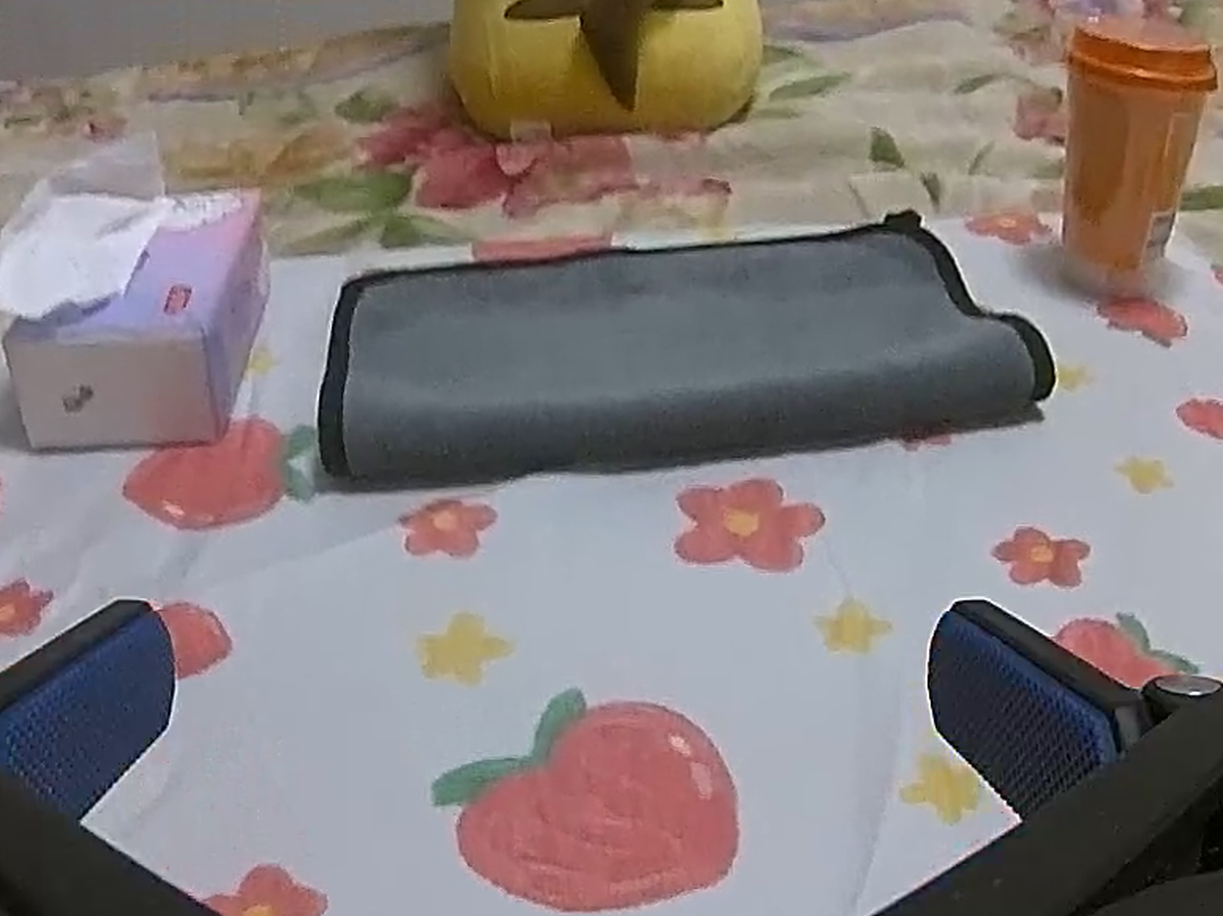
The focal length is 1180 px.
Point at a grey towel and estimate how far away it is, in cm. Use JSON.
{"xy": [465, 376], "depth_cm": 48.6}
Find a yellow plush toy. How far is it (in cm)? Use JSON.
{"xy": [605, 5], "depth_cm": 77.5}
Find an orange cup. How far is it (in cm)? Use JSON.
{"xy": [1141, 84], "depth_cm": 50.7}
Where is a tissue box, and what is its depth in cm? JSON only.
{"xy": [149, 362], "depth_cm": 45.8}
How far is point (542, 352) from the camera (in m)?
0.511
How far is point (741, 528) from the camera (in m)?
0.415
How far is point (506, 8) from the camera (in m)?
0.814
